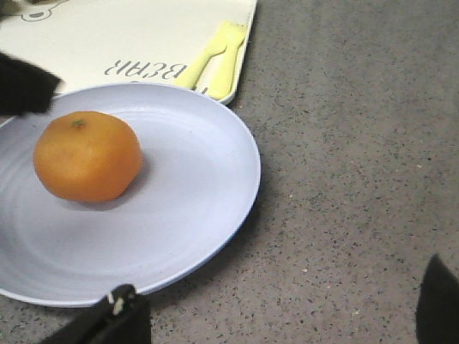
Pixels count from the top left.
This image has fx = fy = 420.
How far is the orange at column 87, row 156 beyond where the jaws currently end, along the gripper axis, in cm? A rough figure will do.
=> 19
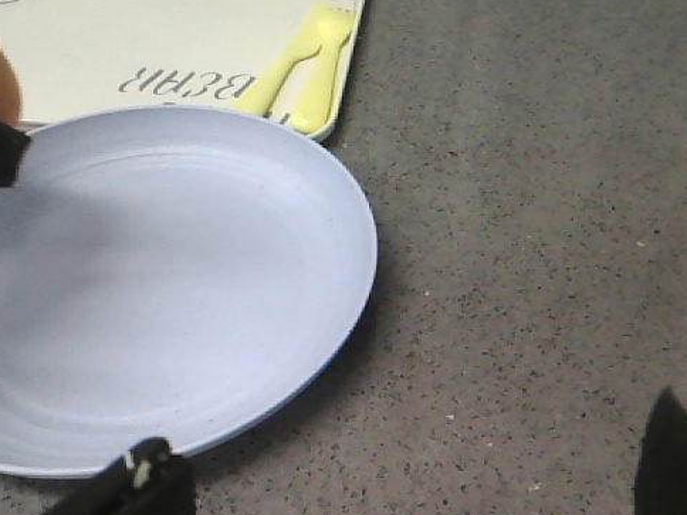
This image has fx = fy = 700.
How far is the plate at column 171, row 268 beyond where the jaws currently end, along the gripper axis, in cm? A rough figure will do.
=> 24
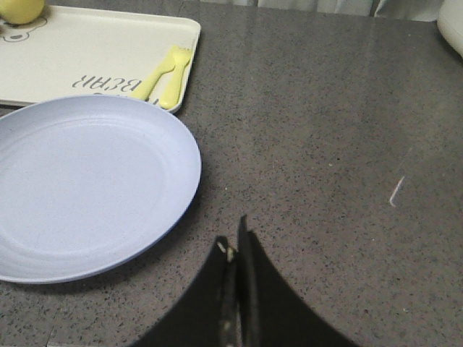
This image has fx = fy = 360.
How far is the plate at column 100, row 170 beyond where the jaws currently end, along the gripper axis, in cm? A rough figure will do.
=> 24
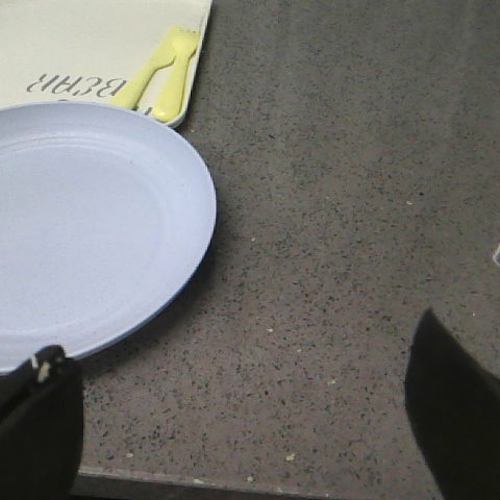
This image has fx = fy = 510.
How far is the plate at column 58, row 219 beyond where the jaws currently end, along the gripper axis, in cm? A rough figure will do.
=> 24
